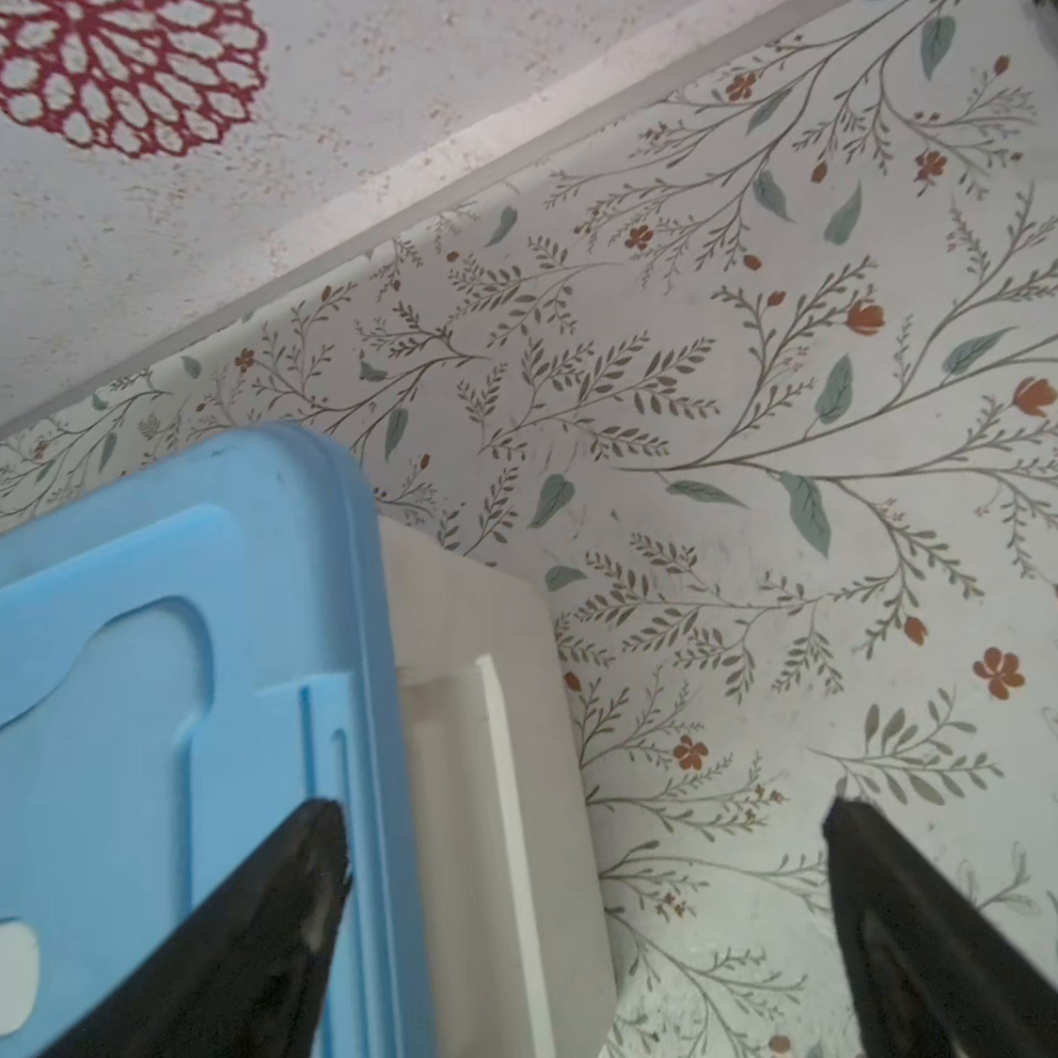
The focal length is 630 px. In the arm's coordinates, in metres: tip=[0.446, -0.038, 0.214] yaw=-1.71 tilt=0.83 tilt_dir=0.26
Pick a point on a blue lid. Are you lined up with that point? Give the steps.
Blue lid: pixel (32, 711)
Going straight down, the gripper lands at: (763, 727)
Offset right in the picture ≈ -0.183 m
Offset up in the picture ≈ 0.013 m
Picture right, in the arm's axes = (cos(yaw), sin(yaw)) = (cos(-1.71), sin(-1.71)) = (-0.139, -0.990)
Picture up, in the arm's axes = (-sin(yaw), cos(yaw)) = (0.990, -0.139)
Move = offset right · picture right + offset up · picture up = -0.183 · (-0.139, -0.990) + 0.013 · (0.990, -0.139) = (0.038, 0.179) m
Goal = tip + move = (0.446, -0.038) + (0.038, 0.179) = (0.484, 0.141) m
Distance to move = √(0.038² + 0.179²) = 0.183 m
Lined up (within 0.02 m)? 0.183 ≥ 0.02, so no
